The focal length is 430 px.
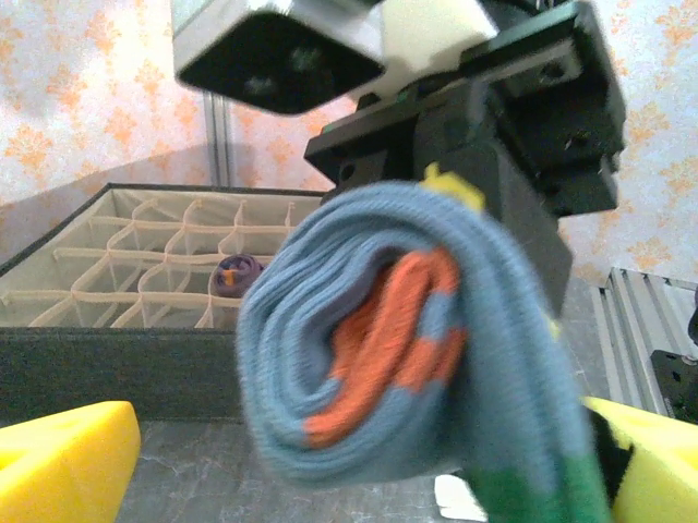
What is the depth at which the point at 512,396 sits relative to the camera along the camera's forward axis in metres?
0.069

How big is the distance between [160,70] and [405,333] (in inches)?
30.08

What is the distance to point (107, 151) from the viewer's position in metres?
0.634

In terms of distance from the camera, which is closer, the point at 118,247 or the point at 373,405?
the point at 373,405

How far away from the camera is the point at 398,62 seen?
136 millimetres

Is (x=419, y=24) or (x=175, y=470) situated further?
(x=175, y=470)

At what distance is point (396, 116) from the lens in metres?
0.134

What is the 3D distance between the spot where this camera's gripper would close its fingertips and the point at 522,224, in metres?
0.067

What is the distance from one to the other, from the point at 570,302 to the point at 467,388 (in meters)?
0.596

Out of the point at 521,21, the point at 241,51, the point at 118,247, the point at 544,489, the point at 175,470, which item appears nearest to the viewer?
the point at 544,489

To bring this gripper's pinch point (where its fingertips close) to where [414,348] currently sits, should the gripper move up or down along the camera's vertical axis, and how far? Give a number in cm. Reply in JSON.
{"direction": "up", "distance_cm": 2.0}

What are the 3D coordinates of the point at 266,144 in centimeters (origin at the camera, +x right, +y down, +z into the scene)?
(-14.9, -22.8, 82.7)

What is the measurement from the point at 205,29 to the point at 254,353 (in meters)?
0.073

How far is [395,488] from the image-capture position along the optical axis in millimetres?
338

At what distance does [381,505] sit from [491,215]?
298 millimetres

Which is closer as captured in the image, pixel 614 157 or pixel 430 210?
pixel 430 210

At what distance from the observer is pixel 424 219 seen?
7.7 centimetres

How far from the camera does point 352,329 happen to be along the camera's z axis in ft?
0.265

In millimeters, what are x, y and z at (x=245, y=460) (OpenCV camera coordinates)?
(-81, 163, 352)

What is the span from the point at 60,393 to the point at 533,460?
1.285 ft

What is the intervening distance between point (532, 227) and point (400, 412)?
7.3 cm

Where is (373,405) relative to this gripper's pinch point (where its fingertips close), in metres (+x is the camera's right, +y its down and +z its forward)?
(0.004, -0.010, -0.021)

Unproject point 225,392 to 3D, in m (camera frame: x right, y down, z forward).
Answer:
(-0.100, 0.110, 0.362)

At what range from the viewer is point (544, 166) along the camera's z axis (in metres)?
0.140

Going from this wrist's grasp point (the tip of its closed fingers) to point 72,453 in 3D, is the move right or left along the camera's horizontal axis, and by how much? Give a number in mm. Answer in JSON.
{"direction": "left", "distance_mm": 48}

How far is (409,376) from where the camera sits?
0.072 metres

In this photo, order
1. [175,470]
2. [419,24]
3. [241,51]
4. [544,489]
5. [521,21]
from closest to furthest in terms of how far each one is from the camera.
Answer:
[544,489], [241,51], [419,24], [521,21], [175,470]
